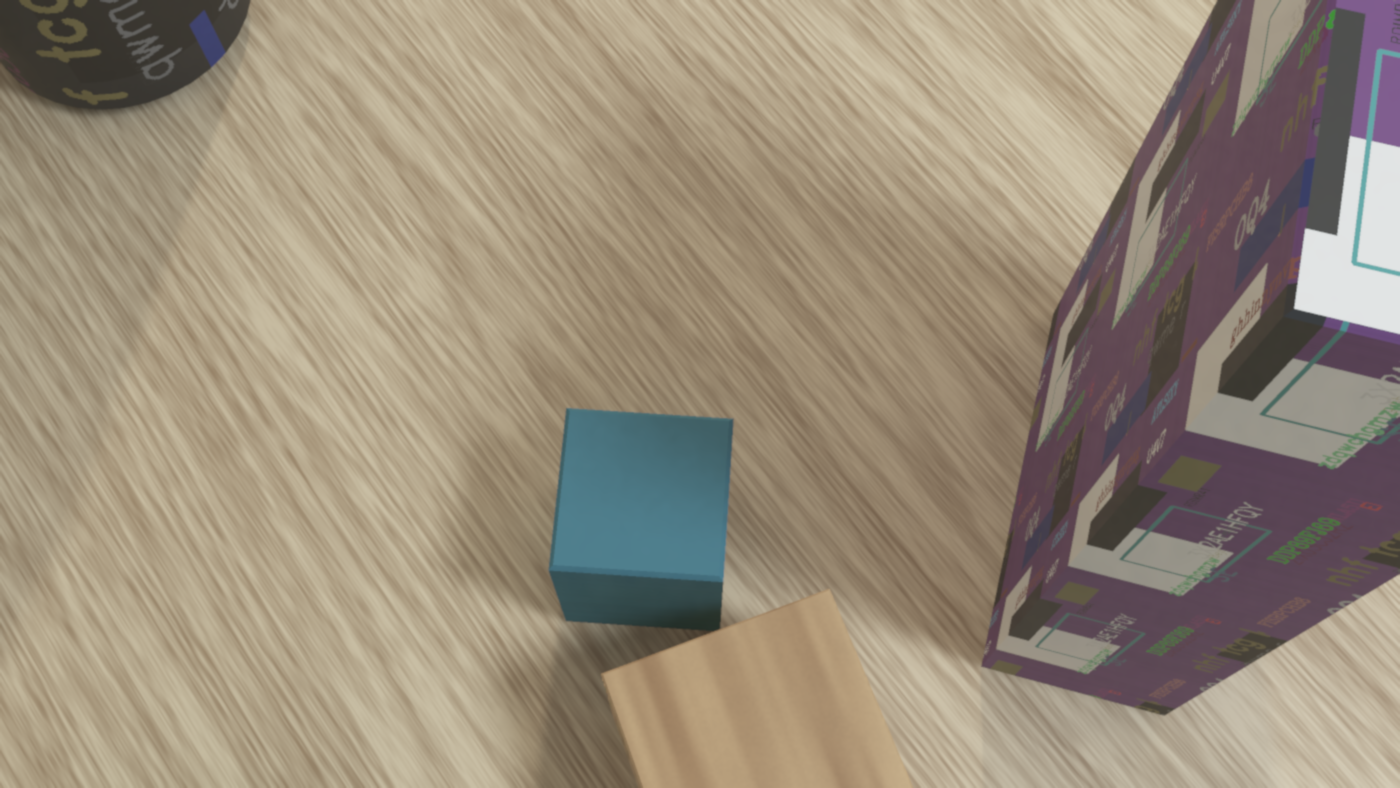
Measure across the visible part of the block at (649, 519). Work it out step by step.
Actual size ≈ 3.4 cm
Edge pixels: (555, 513), (726, 525)
Size in the image = √((726 − 555)² + (525 − 513)²) = 171 px
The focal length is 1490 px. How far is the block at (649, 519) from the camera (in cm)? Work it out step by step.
Distance = focal length × actual size ÷ size in the image = 1490 × 3.4 ÷ 171 = 29.6 cm
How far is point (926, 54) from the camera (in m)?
0.383
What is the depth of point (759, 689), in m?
0.276
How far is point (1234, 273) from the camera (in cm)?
18.4
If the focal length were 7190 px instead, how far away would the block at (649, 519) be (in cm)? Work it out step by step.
Distance = focal length × actual size ÷ size in the image = 7190 × 3.4 ÷ 171 = 143.0 cm
